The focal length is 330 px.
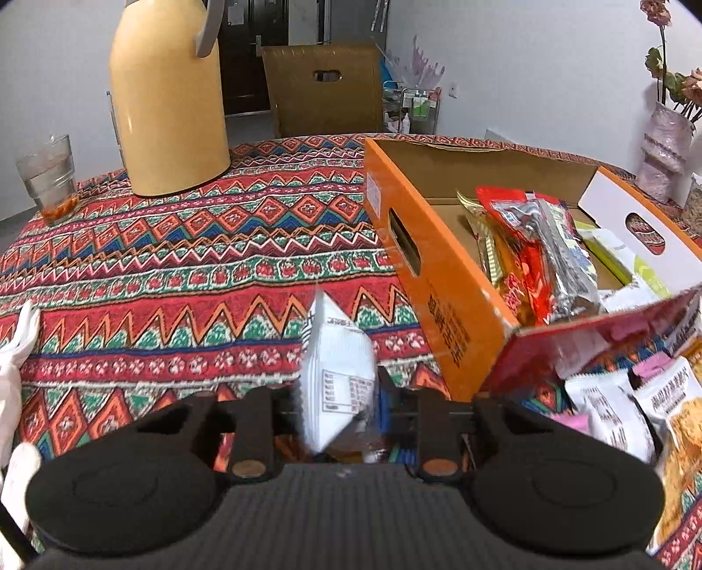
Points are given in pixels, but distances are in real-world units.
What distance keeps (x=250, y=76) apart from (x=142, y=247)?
4.555 metres

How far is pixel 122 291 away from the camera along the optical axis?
0.705 ft

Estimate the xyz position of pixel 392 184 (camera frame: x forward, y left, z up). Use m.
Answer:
(0.207, -0.030, 0.071)

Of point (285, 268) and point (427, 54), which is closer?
point (285, 268)

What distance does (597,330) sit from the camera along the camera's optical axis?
122 mm

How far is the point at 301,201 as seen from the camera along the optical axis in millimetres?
313

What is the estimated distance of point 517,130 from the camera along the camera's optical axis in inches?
45.85

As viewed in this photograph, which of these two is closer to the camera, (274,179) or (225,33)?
(274,179)

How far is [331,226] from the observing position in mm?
283

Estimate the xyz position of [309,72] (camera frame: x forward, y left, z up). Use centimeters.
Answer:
(83.1, 11.2, 66.9)

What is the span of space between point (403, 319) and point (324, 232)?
0.365ft

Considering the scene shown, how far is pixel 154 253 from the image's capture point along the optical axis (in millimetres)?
250

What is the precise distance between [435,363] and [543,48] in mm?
1399

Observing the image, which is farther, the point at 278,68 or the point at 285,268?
the point at 278,68

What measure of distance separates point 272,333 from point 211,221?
15.6cm

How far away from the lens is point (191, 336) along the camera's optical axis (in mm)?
188

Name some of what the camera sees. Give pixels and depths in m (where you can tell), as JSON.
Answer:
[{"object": "chair", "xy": [325, 88], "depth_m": 0.870}, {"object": "orange cardboard box", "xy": [421, 263], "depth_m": 0.181}, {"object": "yellow thermos jug", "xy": [167, 97], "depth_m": 0.266}, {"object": "white snack packet", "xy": [336, 373]}, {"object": "glass", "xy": [48, 176]}]

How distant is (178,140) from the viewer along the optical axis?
304 mm
